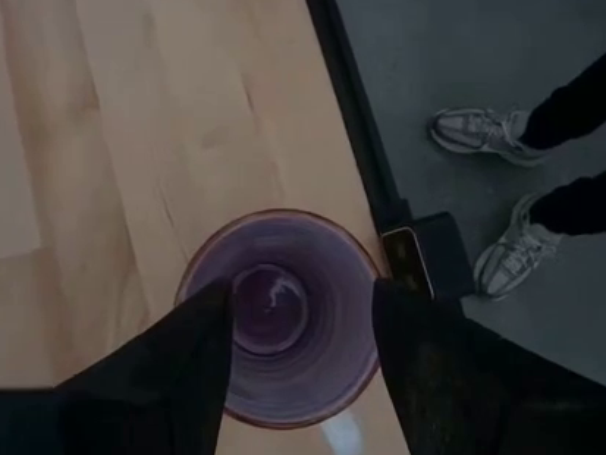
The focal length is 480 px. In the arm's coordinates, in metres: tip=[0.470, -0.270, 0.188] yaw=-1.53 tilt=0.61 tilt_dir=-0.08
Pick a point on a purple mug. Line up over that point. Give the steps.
Purple mug: pixel (279, 313)
Spot straight below the gripper: (262, 329)
Error right in the image ≈ 0.010 m
Error up in the image ≈ 0.010 m
Image right, in the arm's axes = (cos(yaw), sin(yaw)) = (cos(-1.53), sin(-1.53)) = (0.041, -0.999)
Image up, in the arm's axes = (-sin(yaw), cos(yaw)) = (0.999, 0.041)
Move = error right × image right + error up × image up = 0.010 × (0.041, -0.999) + 0.010 × (0.999, 0.041) = (0.010, -0.010) m
Goal = tip + move = (0.470, -0.270) + (0.010, -0.010) = (0.480, -0.280) m
Length of the move = √(0.010² + (-0.010)²) = 0.014 m
Already lined up (within 0.02 m)? 0.014 < 0.02, so yes
